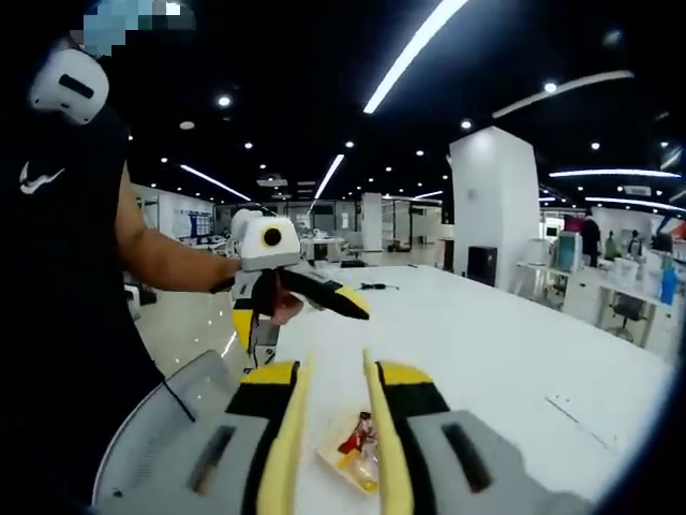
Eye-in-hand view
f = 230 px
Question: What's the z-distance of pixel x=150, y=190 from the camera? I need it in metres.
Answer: 3.992 metres or so.

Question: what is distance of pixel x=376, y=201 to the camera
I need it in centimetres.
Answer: I'd estimate 578.1 centimetres.

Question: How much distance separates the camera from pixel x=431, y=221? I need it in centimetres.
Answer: About 569.3 centimetres from the camera.

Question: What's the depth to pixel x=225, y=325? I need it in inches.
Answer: 99.6 inches or so.

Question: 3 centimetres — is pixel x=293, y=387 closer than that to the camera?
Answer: Nope.

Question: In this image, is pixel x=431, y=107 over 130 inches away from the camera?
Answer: Nope.

